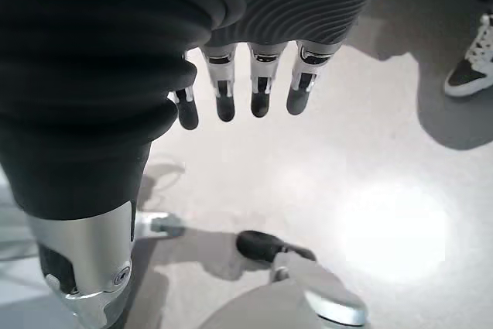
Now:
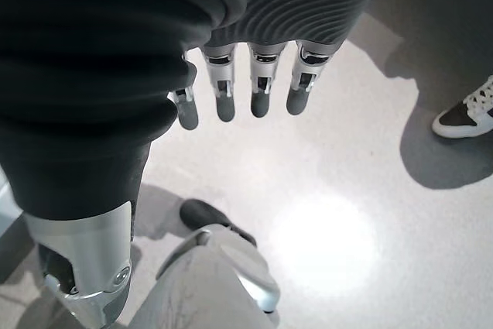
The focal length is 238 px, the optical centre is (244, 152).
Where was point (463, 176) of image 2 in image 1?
out of view
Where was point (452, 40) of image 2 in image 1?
[433, 3]
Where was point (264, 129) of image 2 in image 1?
[284, 148]
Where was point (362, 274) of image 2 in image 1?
[427, 255]
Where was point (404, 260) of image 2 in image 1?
[465, 229]
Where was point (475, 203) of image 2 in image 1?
out of view
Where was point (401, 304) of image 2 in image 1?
[478, 274]
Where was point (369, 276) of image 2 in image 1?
[435, 255]
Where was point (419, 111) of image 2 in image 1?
[425, 82]
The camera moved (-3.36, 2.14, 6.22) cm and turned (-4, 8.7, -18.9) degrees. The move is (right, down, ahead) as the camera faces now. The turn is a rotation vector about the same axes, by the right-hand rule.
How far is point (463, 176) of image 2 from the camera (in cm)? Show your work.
Same point in image 1: out of view, so can't triangulate
Depth ~ 58.9 cm
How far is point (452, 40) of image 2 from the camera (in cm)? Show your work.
Same point in image 1: (433, 3)
Lens distortion: small
With the camera's turn undone = (433, 3) rotated by (4, -8.7, 18.9) degrees = (422, 57)
Parallax in x = 422 - 452 = -30 px
Pixels from centre = 422 - 244 = 178 px
Depth = (focal length * move right - pixels from centre * move ahead) / parallax = (238 * (-3.36) - 178 * 6.22) / (-30) = (-799.68 - 1107.16) / (-30) = -1906.84 / (-30) = 63.6 cm
